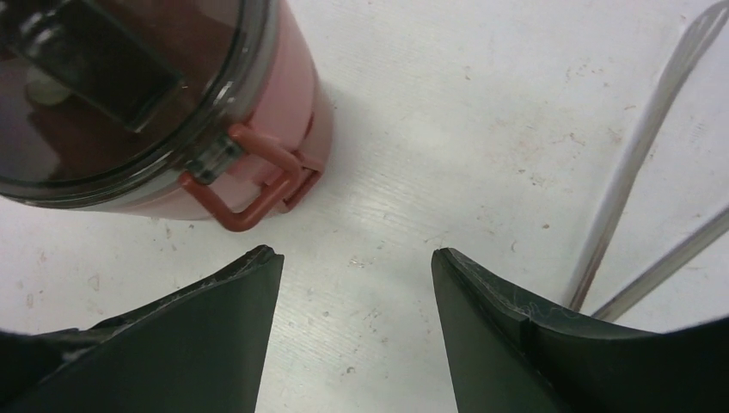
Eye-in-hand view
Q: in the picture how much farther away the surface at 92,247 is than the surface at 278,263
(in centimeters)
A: 16.3
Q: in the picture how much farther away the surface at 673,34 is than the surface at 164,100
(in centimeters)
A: 16.8
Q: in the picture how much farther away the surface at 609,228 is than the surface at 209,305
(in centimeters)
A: 19.3
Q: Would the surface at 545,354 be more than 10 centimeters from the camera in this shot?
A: no
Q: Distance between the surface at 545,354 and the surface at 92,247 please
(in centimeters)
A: 36.2
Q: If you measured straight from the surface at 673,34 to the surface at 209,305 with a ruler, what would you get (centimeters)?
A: 38.0
